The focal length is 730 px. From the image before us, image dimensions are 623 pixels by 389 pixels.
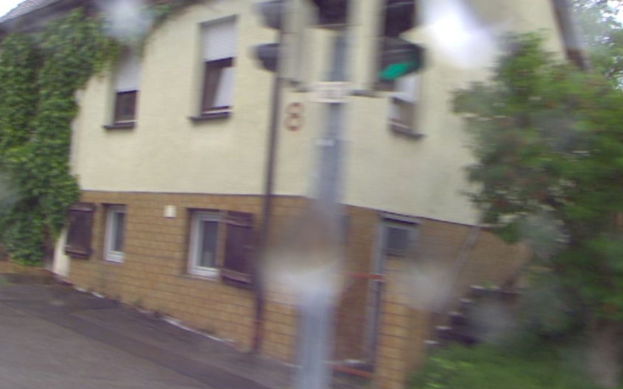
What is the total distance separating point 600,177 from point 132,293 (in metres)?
5.95

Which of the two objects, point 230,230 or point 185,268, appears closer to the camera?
point 230,230

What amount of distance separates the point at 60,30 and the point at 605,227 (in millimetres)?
8085

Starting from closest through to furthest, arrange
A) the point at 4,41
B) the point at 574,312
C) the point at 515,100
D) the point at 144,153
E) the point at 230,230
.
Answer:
1. the point at 515,100
2. the point at 230,230
3. the point at 574,312
4. the point at 144,153
5. the point at 4,41

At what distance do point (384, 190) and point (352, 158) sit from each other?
731mm

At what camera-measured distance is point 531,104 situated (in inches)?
277

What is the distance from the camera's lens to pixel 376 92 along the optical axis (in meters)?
4.43

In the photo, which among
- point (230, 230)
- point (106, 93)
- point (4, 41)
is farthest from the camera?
point (4, 41)

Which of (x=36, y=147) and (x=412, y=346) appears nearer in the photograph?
(x=412, y=346)

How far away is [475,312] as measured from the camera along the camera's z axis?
33.2 ft

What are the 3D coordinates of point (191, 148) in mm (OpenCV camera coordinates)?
(-1545, -560, 9153)

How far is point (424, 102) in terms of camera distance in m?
9.48

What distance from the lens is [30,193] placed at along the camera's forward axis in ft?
37.8

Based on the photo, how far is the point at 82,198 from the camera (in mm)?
10759

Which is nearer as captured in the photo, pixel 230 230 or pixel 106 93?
pixel 230 230

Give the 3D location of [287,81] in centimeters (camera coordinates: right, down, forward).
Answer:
(-16, -66, 443)

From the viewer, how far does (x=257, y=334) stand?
7.91m

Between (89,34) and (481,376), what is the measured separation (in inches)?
289

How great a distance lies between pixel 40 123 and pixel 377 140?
224 inches

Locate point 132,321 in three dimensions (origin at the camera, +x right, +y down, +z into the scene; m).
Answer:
(-2.23, 1.52, 8.83)

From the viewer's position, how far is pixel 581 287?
24.3 ft

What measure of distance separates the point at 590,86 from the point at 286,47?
349 cm

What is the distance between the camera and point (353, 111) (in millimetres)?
8439
